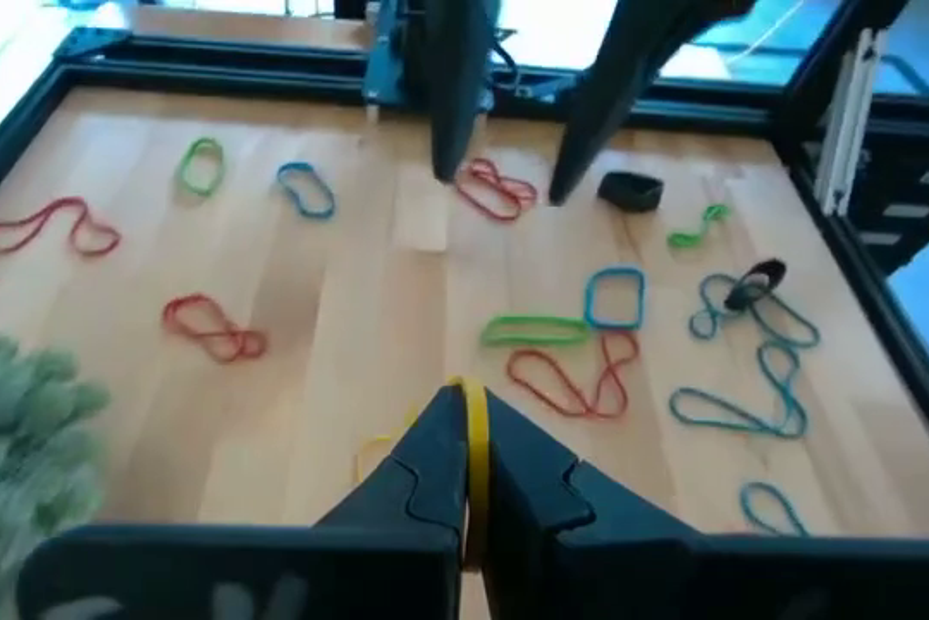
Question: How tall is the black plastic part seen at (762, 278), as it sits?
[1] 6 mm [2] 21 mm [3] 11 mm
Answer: 2

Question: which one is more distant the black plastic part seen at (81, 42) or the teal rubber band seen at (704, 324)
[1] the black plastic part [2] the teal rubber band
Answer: 1

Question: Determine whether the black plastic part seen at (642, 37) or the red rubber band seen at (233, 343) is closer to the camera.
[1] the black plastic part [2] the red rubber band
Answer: 1

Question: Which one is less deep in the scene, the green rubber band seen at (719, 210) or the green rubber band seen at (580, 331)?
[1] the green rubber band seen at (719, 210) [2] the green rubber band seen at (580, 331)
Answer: 2

